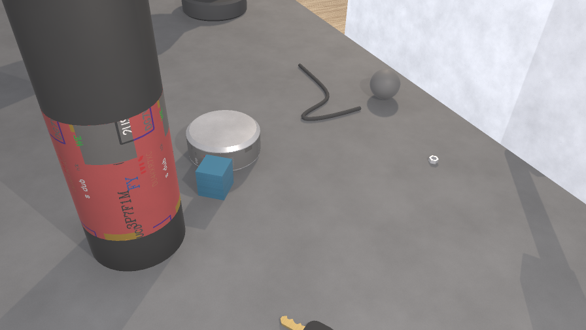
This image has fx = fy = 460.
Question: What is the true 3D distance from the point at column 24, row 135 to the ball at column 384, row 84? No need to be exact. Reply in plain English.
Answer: The distance of the point at column 24, row 135 from the ball at column 384, row 84 is about 467 millimeters.

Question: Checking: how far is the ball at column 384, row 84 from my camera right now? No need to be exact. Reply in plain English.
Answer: From the viewpoint of this photo, the ball at column 384, row 84 is 636 millimeters away.

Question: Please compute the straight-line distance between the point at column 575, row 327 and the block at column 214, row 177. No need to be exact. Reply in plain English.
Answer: The direct distance between the point at column 575, row 327 and the block at column 214, row 177 works out to 347 millimeters.

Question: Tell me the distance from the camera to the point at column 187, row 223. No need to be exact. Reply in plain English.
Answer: From the look of it, the point at column 187, row 223 is 461 millimeters from the camera.

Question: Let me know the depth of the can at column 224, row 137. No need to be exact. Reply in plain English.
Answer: The can at column 224, row 137 lies at roughly 518 millimeters from the camera.

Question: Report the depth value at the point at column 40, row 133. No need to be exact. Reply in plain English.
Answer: The depth of the point at column 40, row 133 is 575 millimeters.

